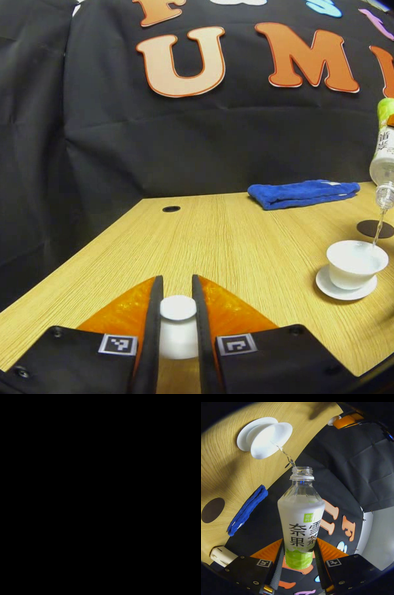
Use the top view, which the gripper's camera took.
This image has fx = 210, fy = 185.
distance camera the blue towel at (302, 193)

Approx. 54.0 centimeters

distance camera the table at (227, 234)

Approx. 43.3 centimeters

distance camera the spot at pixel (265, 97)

Approx. 57.8 centimeters

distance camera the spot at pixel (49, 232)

Approx. 48.4 centimeters

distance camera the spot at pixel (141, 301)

Approx. 10.4 centimeters

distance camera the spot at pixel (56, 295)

Approx. 22.1 centimeters

